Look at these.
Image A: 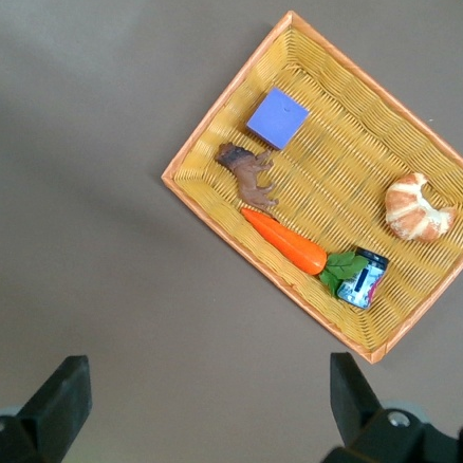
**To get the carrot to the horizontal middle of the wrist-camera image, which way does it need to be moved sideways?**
Left.

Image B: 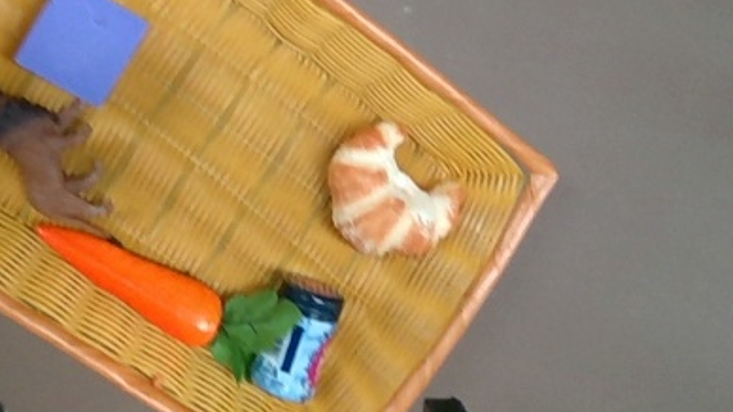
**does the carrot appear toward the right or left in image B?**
Left.

